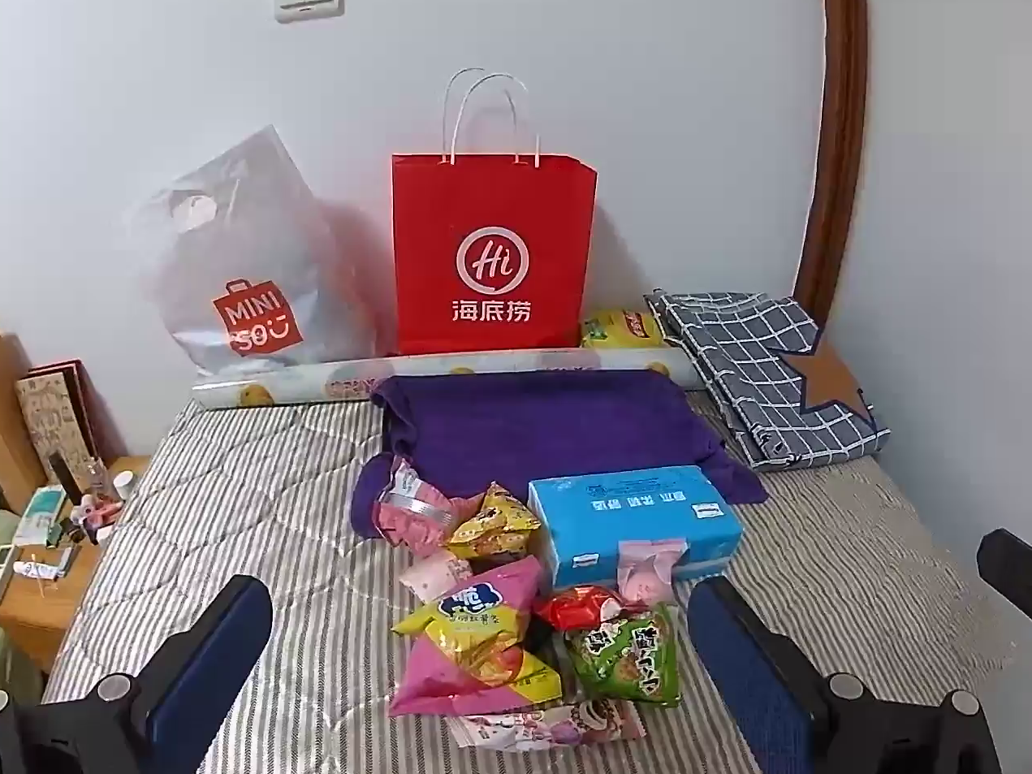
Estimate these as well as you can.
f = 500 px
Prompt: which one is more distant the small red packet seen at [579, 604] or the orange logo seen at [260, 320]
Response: The orange logo

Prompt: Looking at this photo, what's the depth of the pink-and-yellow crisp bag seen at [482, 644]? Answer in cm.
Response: About 26.6 centimetres

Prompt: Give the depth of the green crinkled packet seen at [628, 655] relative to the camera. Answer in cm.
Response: About 25.9 centimetres

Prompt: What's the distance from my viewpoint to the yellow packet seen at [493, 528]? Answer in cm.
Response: About 33.0 centimetres

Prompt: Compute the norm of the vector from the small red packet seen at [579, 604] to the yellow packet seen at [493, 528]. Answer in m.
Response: About 0.077 metres

